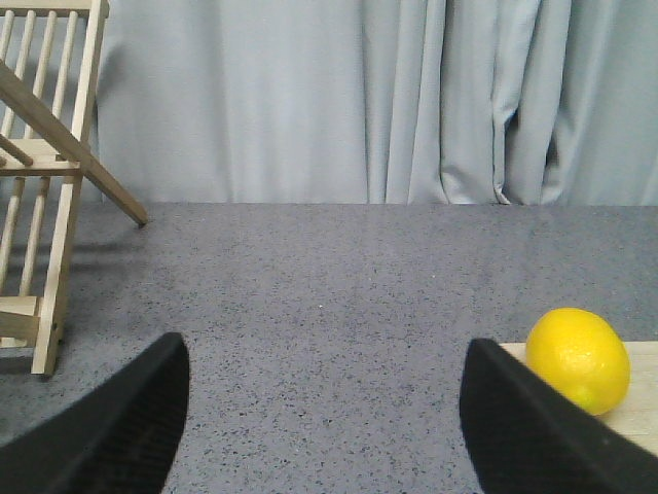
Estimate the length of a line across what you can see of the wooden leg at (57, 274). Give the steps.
True size ≈ 16.9 cm
Endpoints: (44, 372), (71, 177)
Size in the image = √((71 - 44)² + (372 - 177)²) = 197 px
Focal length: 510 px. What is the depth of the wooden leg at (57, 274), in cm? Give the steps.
Depth = focal length × true size / size in the image = 510 × 16.9 / 197 = 43.8 cm
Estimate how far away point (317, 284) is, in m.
0.543
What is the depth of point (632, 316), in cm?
50.6
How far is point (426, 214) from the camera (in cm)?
70.4
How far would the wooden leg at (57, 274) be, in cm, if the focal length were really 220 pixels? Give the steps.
Depth = focal length × true size / size in the image = 220 × 16.9 / 197 = 18.9 cm
